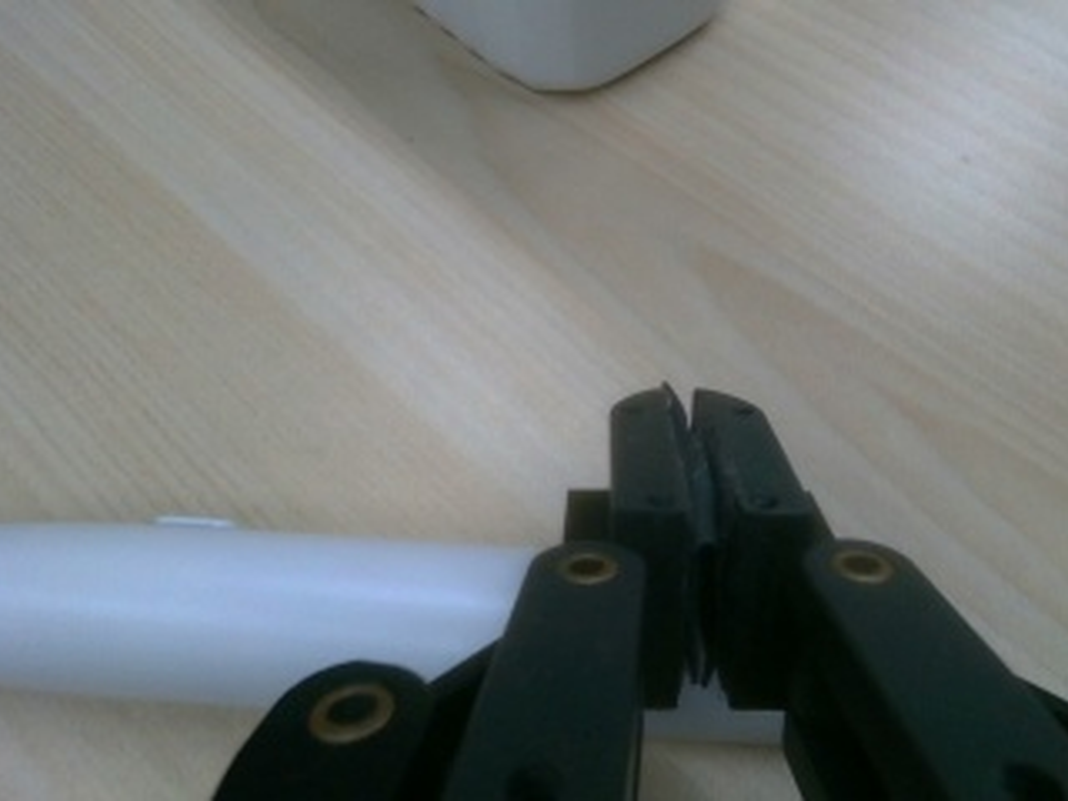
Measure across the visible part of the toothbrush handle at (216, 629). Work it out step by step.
Real span ≈ 2.1 cm
Edges: (212, 701), (222, 528)
Span in pixels = √((222 − 212)² + (701 − 528)²) = 173 px
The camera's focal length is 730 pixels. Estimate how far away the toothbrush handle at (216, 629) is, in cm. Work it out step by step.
Depth = focal length × real span / span in pixels = 730 × 2.1 / 173 = 8.9 cm
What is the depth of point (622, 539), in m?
0.076
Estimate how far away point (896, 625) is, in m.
0.062
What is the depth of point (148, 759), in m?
0.113
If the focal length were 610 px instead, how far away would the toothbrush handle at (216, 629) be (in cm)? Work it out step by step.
Depth = focal length × real span / span in pixels = 610 × 2.1 / 173 = 7.4 cm
